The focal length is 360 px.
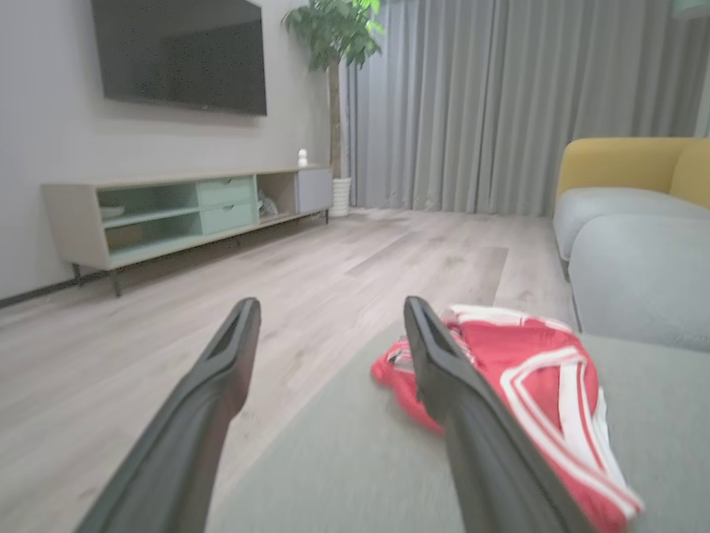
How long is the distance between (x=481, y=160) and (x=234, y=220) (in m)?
2.58

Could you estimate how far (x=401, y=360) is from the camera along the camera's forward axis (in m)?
0.33

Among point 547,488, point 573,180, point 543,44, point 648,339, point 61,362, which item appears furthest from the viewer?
point 543,44

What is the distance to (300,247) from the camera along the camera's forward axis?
97.00 inches

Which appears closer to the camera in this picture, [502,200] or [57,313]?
[57,313]

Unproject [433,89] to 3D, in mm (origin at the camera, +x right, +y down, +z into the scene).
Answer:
(768, -1747, 3677)

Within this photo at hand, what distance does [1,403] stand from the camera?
875 mm

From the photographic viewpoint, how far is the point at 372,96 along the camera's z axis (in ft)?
12.88

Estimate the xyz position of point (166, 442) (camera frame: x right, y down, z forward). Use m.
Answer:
(-0.032, 0.030, 0.058)

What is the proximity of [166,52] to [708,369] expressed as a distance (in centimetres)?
244.0

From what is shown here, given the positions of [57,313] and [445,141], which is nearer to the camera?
[57,313]

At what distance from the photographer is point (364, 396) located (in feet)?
1.19

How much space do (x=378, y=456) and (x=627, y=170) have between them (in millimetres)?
2889

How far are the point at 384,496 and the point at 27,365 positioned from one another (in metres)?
1.35

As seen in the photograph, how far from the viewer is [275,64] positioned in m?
2.88

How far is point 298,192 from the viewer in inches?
108.29

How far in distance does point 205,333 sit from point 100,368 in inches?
13.38

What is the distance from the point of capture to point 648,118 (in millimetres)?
3062

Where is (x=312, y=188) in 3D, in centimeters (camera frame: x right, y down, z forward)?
(-34.3, -62.6, 291.1)

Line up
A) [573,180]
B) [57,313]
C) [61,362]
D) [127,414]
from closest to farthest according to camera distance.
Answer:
[127,414] < [61,362] < [57,313] < [573,180]

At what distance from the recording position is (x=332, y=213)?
3543mm

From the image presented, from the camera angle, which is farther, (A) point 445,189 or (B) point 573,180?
(A) point 445,189

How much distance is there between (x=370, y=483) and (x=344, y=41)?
3474 mm
